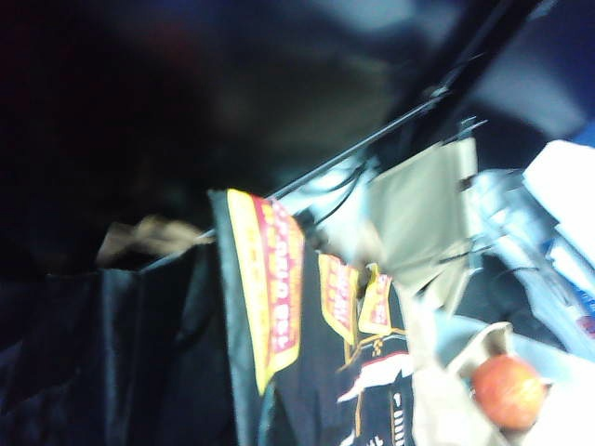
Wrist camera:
**Can you tell how far pixel x=538, y=274 is from the camera? Reply in plain English.**
In camera coordinates, pixel x=538, y=274 has a depth of 652mm.

**From this vantage point, how far off is pixel x=540, y=227? Reply in plain English.**
From where the picture was taken, pixel x=540, y=227 is about 642mm away.

**Estimate how far from the lens pixel x=535, y=318 is. Reply in plain English.**
Measured from the camera, pixel x=535, y=318 is 627mm away.

**Which is farther out, pixel x=553, y=268 or pixel x=487, y=364? Reply in plain English.**
Of pixel x=553, y=268 and pixel x=487, y=364, the camera is farther from pixel x=553, y=268.

**camera to pixel x=310, y=163 distance pls
Reply in plain English.**
Pixel x=310, y=163 lies at roughly 411mm from the camera.

**From this vantage point, how far off is pixel x=315, y=206? Reply in plain English.**
In camera coordinates, pixel x=315, y=206 has a depth of 574mm.

**how far is pixel x=538, y=274 from pixel x=487, y=364 in real life
Reply in plain English.**
Taking depth into account, pixel x=487, y=364 and pixel x=538, y=274 are 241mm apart.

